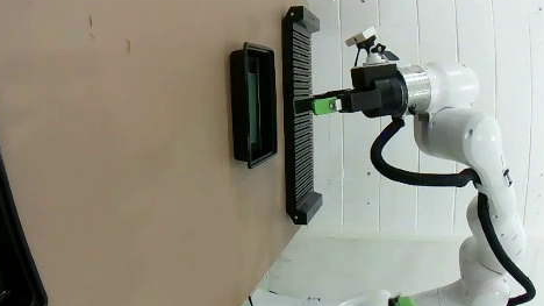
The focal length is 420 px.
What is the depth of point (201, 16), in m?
0.506
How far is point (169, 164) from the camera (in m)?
0.455
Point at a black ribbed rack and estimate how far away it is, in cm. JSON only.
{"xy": [300, 21], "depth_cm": 84.0}
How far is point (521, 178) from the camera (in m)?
1.906
